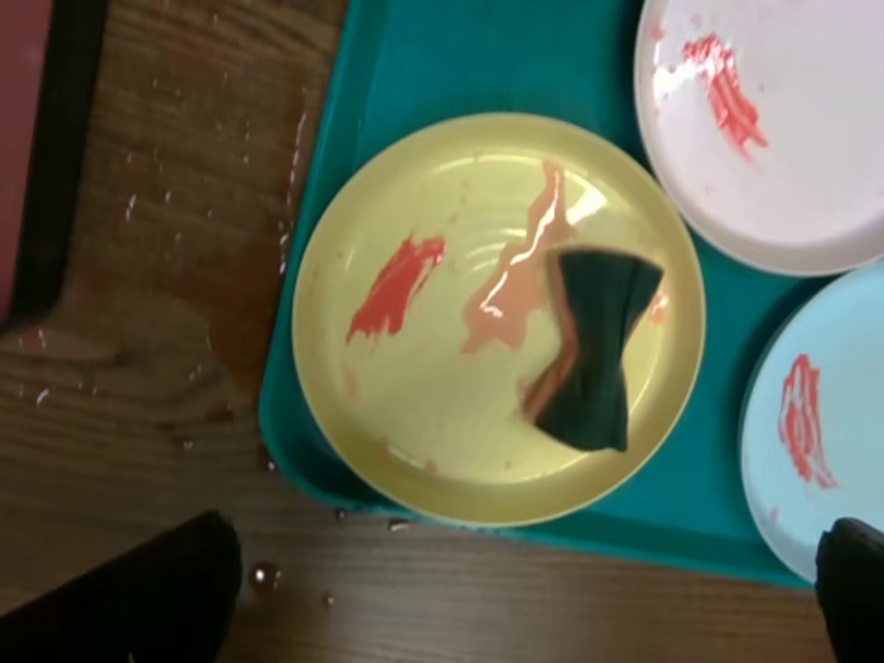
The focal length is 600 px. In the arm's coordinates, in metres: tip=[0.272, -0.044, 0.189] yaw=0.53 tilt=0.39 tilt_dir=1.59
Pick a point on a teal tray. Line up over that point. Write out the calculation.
Teal tray: at (444, 58)
Where the gripper would land: (447, 355)
Error right in the image ≈ -0.001 m
Error up in the image ≈ 0.134 m
Image right, in the arm's axes = (cos(yaw), sin(yaw)) = (cos(0.53), sin(0.53)) = (0.863, 0.506)
Image up, in the arm's axes = (-sin(yaw), cos(yaw)) = (-0.506, 0.863)
Move = error right · image right + error up · image up = -0.001 · (0.863, 0.506) + 0.134 · (-0.506, 0.863) = (-0.069, 0.115) m
New position = tip + move = (0.272, -0.044) + (-0.069, 0.115) = (0.203, 0.071) m
Distance to move = √((-0.069)² + 0.115²) = 0.134 m
Already lined up (within 0.02 m)? 0.134 ≥ 0.02, so no
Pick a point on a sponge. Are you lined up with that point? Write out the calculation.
Sponge: at (604, 282)
Where the gripper would land: (447, 355)
Error right in the image ≈ 0.066 m
Error up in the image ≈ 0.036 m
Image right, in the arm's axes = (cos(yaw), sin(yaw)) = (cos(0.53), sin(0.53)) = (0.863, 0.506)
Image up, in the arm's axes = (-sin(yaw), cos(yaw)) = (-0.506, 0.863)
Move = error right · image right + error up · image up = 0.066 · (0.863, 0.506) + 0.036 · (-0.506, 0.863) = (0.039, 0.064) m
New position = tip + move = (0.272, -0.044) + (0.039, 0.064) = (0.311, 0.020) m
Distance to move = √(0.039² + 0.064²) = 0.075 m
Lined up (within 0.02 m)? 0.075 ≥ 0.02, so no
